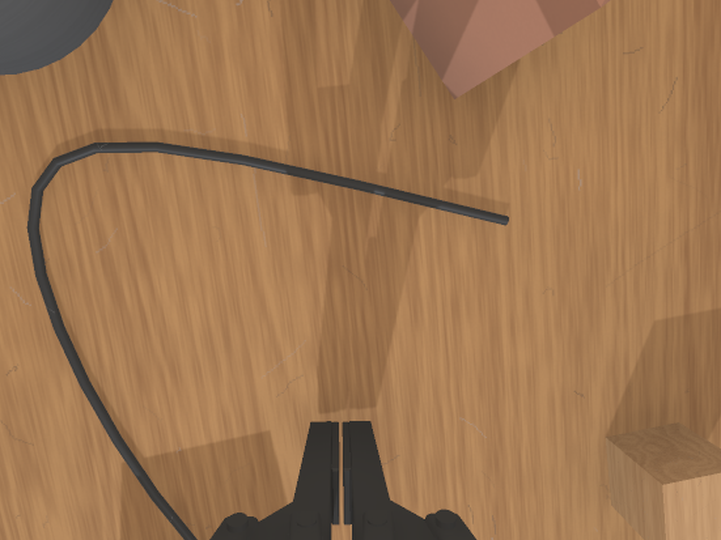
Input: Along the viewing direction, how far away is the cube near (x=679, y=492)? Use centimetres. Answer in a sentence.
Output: From the lens, the cube near (x=679, y=492) is about 14.9 centimetres away.
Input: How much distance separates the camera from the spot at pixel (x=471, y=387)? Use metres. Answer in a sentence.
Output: The camera is separated from the spot at pixel (x=471, y=387) by 0.166 metres.
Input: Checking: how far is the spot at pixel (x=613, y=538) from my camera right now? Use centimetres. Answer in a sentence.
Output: The estimated depth of the spot at pixel (x=613, y=538) from the camera is 18.3 centimetres.
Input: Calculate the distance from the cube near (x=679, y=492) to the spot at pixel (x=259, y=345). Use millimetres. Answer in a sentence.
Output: The spot at pixel (x=259, y=345) lies at a distance from the cube near (x=679, y=492) of about 139 millimetres.
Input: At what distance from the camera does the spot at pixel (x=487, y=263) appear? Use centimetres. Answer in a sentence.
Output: The distance from the camera to the spot at pixel (x=487, y=263) is 15.9 centimetres.
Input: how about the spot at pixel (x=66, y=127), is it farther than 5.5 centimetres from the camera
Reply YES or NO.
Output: YES
